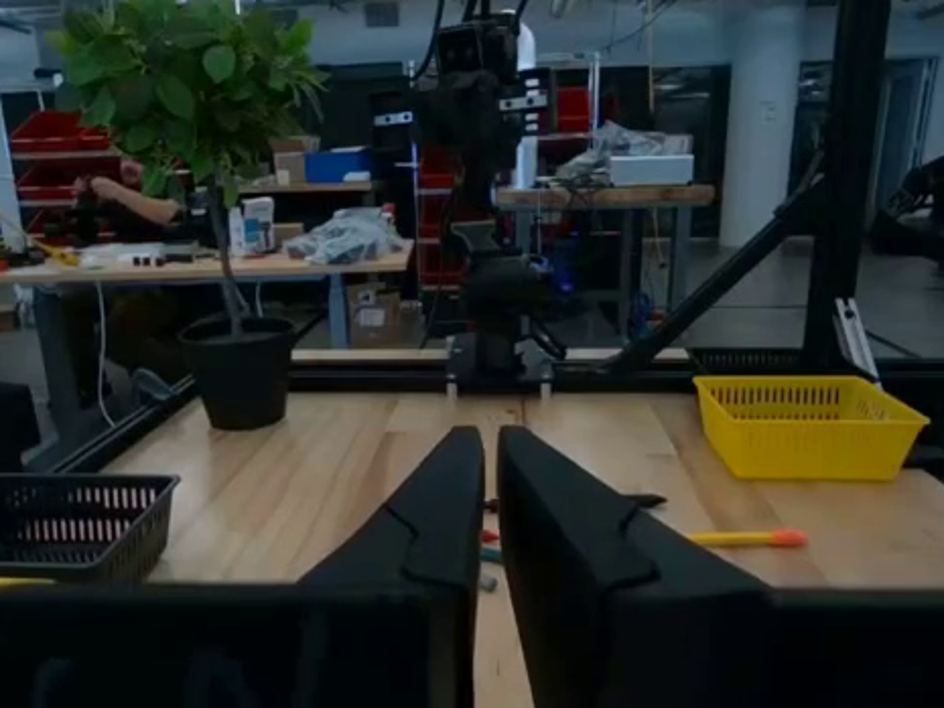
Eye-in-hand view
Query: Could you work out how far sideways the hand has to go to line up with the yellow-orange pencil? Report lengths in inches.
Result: 9.0 right
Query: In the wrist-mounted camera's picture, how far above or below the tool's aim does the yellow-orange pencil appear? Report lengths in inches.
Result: 8.7 down
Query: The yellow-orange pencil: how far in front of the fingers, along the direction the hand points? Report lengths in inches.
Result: 11.1
